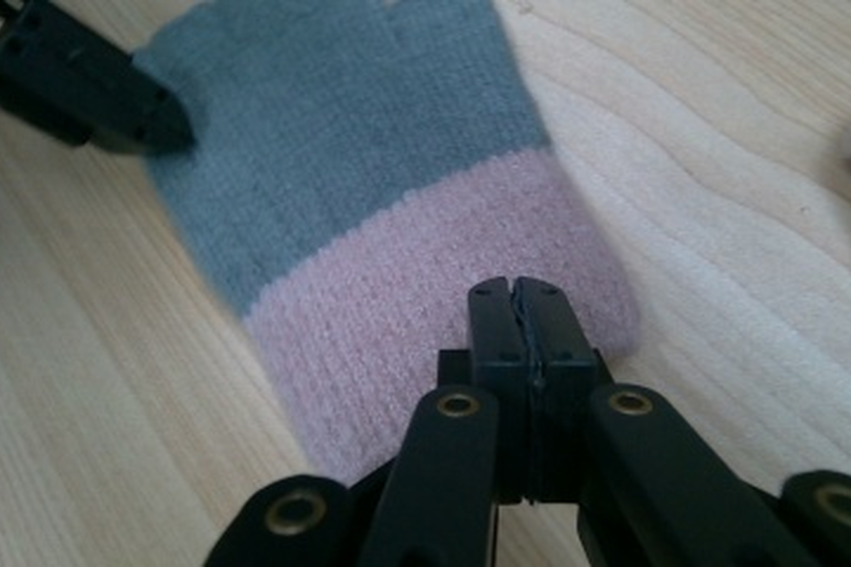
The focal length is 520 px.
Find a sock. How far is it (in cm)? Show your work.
Location: (365, 192)
Endpoints: (208, 280), (538, 116)
Span in the image = √((538 - 208)² + (280 - 116)²) = 369 px
Physical span ≈ 9.8 cm
Distance from the camera = focal length × physical span / span in the image = 520 × 9.8 / 369 = 13.8 cm
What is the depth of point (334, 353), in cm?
12.6
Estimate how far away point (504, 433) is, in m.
0.076
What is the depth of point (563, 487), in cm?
7.7
